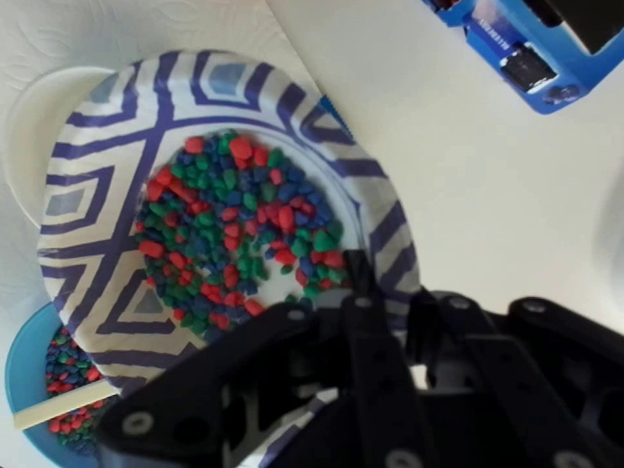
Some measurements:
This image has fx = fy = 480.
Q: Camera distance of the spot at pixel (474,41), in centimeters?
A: Approximately 27.5 centimeters.
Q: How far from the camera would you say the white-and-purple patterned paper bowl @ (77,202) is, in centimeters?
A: 18.4 centimeters from the camera.
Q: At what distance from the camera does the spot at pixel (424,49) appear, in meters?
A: It's roughly 0.301 meters from the lens.
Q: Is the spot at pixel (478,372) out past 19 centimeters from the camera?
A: nope
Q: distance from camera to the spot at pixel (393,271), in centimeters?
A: The depth is 14.4 centimeters.
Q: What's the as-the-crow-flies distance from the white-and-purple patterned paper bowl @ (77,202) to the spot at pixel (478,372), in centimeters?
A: It comes to 15.9 centimeters.
